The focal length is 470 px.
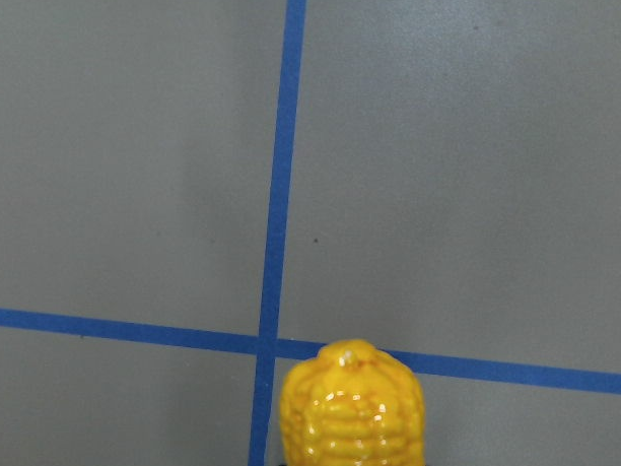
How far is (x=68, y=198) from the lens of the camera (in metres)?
0.26

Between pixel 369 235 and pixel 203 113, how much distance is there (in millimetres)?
107

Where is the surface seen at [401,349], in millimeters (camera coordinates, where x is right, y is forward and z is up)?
(46, 236, -59)

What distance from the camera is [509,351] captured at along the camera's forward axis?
230mm

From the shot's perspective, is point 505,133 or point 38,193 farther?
point 38,193

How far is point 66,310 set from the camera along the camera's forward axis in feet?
0.84

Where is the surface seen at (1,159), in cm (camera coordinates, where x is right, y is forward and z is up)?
(-17.1, 25.9, 4.0)

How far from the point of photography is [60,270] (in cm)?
25.6

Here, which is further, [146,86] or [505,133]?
[146,86]

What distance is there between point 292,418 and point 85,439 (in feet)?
0.54

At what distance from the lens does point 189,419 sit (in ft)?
0.82

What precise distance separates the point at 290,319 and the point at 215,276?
4.5cm

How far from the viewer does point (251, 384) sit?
24.5cm

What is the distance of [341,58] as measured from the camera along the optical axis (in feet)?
0.78

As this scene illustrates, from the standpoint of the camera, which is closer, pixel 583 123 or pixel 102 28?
pixel 583 123

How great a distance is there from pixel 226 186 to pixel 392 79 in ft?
0.33

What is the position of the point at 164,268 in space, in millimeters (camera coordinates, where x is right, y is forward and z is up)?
(-77, 249, -19)

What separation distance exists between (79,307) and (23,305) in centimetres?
3.3

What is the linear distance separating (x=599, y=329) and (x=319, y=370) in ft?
0.50

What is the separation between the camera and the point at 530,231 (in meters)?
0.23

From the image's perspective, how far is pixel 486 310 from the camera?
0.758ft
